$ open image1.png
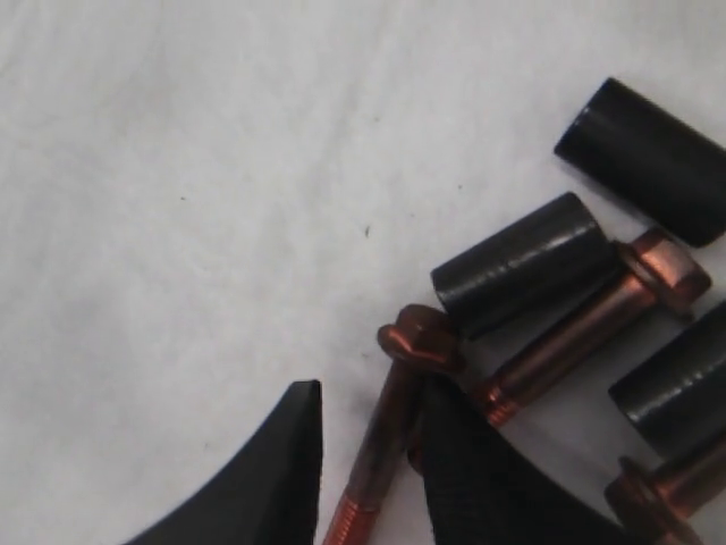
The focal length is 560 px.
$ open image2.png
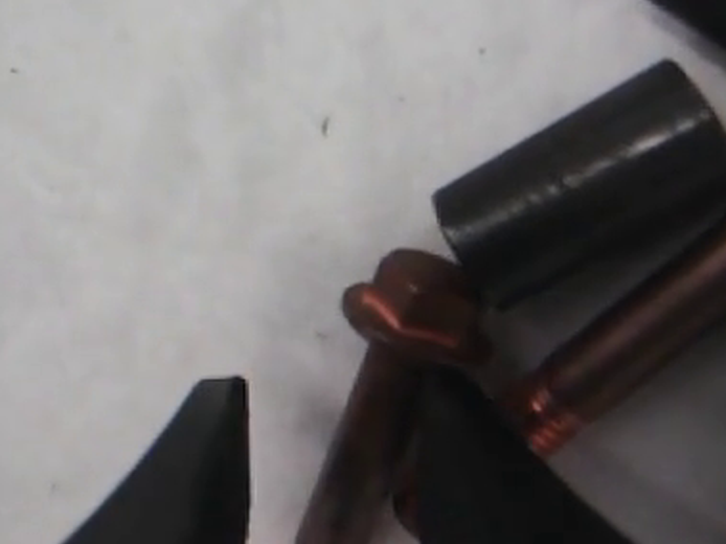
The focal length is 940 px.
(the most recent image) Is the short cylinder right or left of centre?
Right
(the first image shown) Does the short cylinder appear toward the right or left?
Right
